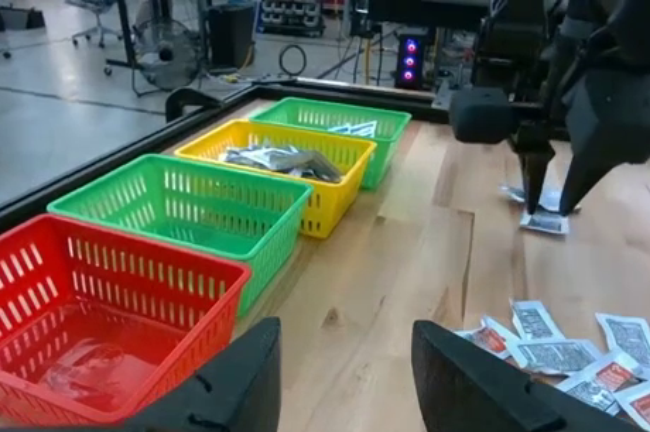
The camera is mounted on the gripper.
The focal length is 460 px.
Quick one: lateral offset from the jaws to the white packet near (626, 331)? Report lengths in m. Roughly is fine.
Answer:
right 0.21
In this wrist-cam shot, is the red basket near (74, 316) on the left or the right side of the fingers?
Answer:
left
Given the gripper's current pointing direction, how far ahead of the fingertips is the white packet near (626, 331)? Report lengths in m. Roughly is fine.
Answer:
0.19
How far to go forward till I'm level with the yellow basket near (338, 153)? Report lengths in m. Roughly is fine.
Answer:
0.40
